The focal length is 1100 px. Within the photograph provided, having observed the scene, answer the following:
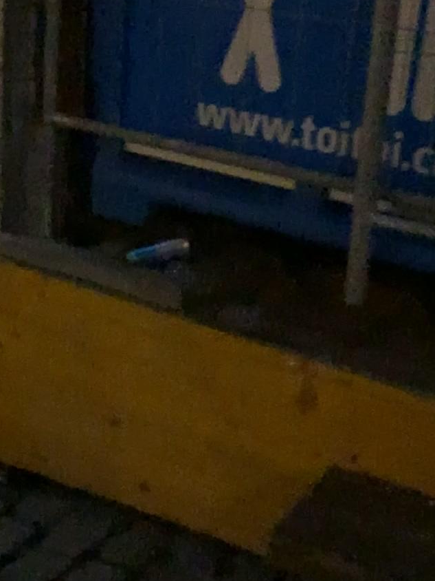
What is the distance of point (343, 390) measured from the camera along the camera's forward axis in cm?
204

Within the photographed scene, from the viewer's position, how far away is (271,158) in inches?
84.9

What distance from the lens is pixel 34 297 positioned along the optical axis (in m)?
2.36

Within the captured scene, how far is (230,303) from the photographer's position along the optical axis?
2.26 m

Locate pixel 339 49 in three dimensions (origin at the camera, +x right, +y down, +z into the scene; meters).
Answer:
(0.22, -0.44, 2.03)

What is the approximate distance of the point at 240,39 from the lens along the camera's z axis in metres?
2.12

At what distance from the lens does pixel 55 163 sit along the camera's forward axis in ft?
8.17

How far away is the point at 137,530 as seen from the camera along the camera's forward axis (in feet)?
7.62

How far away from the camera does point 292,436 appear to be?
2.12 meters

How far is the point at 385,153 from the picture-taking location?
2.01 m
